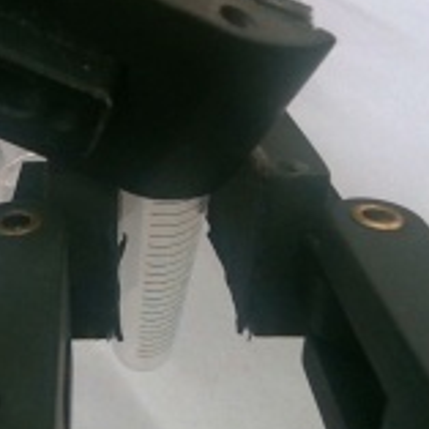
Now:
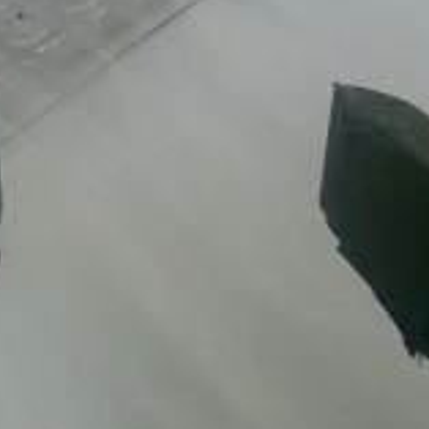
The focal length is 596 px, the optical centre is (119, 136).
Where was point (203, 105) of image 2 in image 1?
hidden
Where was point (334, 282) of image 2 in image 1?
hidden
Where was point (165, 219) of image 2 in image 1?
[200, 309]
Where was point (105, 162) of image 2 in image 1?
hidden
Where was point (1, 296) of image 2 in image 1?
hidden
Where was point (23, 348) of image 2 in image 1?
out of view
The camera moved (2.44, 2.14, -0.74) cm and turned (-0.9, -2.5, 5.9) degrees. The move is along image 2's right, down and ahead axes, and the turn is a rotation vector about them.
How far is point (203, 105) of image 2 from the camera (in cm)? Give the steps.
Match in image 1: hidden, so can't triangulate
Estimated depth ~ 22.7 cm
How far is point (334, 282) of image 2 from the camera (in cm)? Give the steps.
Match in image 1: hidden, so can't triangulate
Estimated depth ~ 17.8 cm
